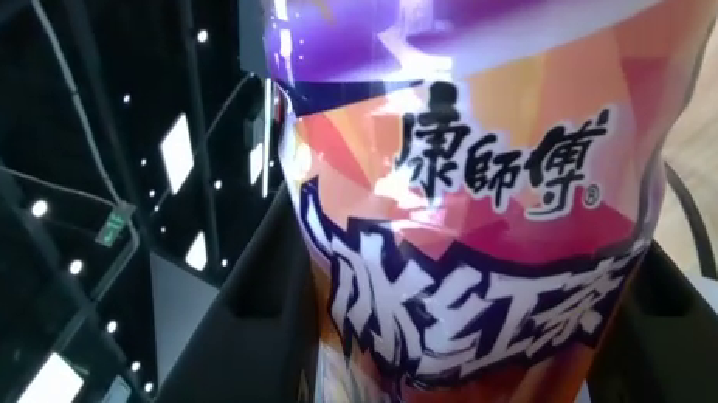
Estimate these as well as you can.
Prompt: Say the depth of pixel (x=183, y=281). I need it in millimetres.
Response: 652 mm.

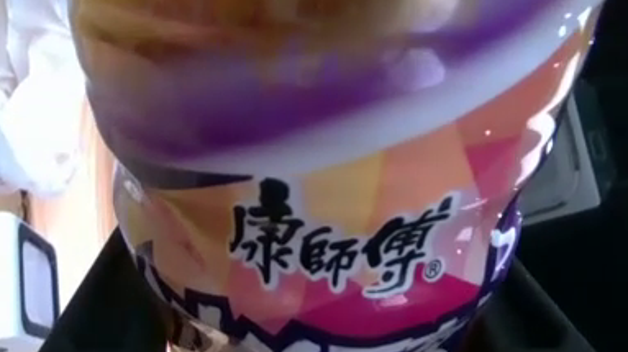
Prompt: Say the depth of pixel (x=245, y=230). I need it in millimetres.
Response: 64 mm.

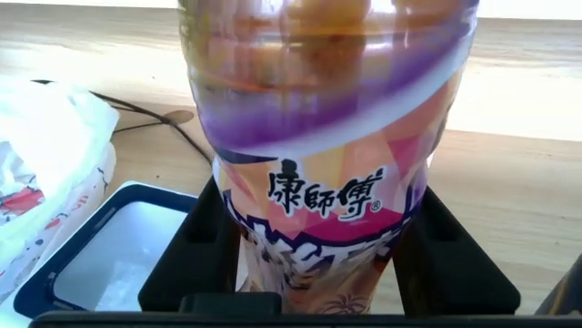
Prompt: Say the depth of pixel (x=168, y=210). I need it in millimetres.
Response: 195 mm.

